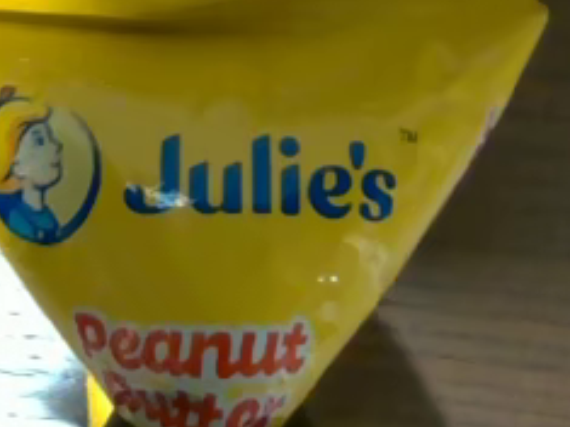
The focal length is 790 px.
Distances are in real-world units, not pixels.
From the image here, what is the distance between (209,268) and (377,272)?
0.052 feet

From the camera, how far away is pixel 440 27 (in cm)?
8.0

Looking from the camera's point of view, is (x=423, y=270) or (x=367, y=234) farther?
(x=423, y=270)

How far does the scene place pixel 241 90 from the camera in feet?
0.238

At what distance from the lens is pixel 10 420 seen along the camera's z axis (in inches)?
4.76

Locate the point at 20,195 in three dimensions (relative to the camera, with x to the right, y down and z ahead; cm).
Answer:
(-2.5, -0.2, 7.1)

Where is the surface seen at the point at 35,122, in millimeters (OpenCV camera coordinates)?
(-23, -8, 71)

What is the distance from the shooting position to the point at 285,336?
72mm

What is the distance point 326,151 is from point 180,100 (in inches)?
0.55

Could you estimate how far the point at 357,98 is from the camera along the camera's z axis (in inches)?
2.93

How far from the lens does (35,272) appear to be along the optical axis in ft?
0.236

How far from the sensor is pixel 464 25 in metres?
0.081

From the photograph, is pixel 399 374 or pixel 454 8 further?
pixel 399 374

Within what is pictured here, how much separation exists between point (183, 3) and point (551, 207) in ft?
0.189

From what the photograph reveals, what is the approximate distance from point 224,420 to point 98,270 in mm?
17

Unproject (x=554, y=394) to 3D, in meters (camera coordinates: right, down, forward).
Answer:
(0.038, 0.026, 0.122)

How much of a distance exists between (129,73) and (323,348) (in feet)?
0.102

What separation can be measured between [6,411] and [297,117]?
7.6cm

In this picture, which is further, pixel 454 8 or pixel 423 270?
pixel 423 270

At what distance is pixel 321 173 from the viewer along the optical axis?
0.072m

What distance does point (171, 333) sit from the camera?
70 millimetres
